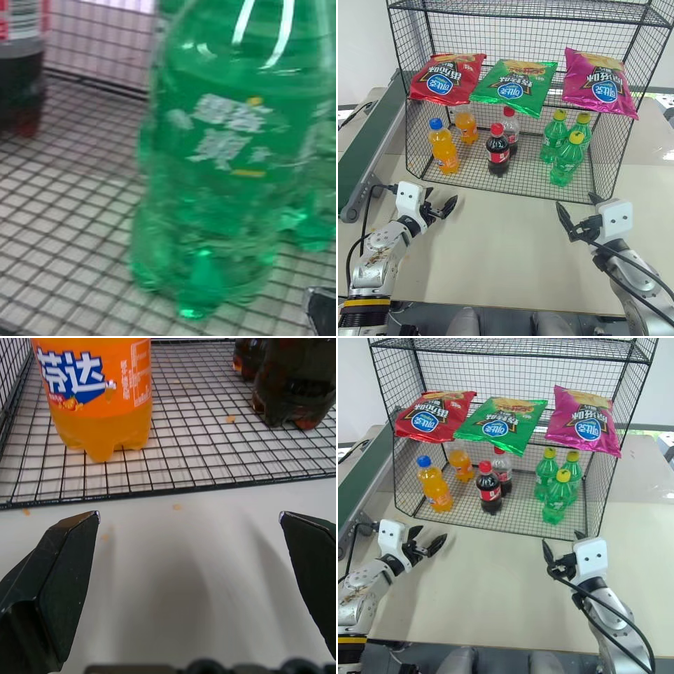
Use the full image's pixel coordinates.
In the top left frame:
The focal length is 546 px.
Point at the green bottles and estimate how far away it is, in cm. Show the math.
Position in the image: (242, 143)
Edge pixels: (151, 100), (323, 123)
Span in pixels = sqrt((323 - 151)**2 + (123 - 100)**2) = 174 px
Physical span ~ 6.0 cm
Depth = focal length * physical span / span in pixels = 546 * 6.0 / 174 = 18.8 cm
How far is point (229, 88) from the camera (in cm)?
17.3
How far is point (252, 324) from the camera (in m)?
0.236
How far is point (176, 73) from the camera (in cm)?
18.2
